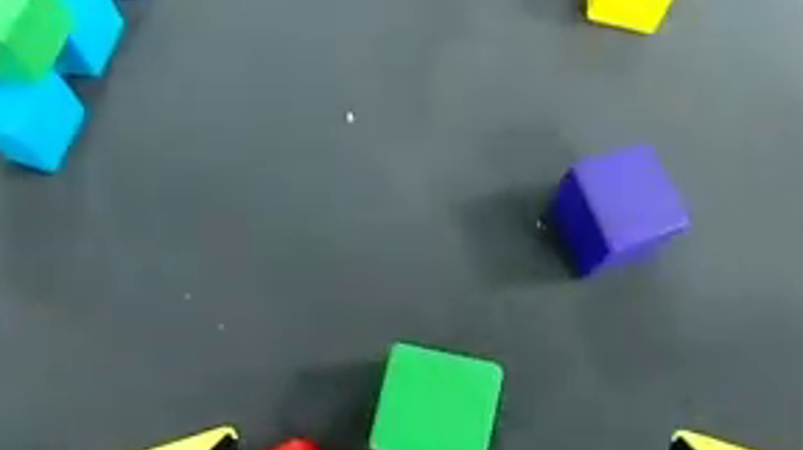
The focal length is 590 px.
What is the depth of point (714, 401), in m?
0.18
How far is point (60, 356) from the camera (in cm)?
17.0
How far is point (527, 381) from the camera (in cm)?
18.1
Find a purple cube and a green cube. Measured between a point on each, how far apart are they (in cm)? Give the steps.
Purple cube: pixel (614, 211), depth ~ 17.1 cm
Green cube: pixel (440, 395), depth ~ 14.9 cm
Difference across the image ~ 7.1 cm
Depth difference = 17.1 - 14.9 = 2.2 cm
Total distance = sqrt(difference across the image**2 + depth difference**2) = sqrt(7.1**2 + 2.2**2) = 7.4 cm
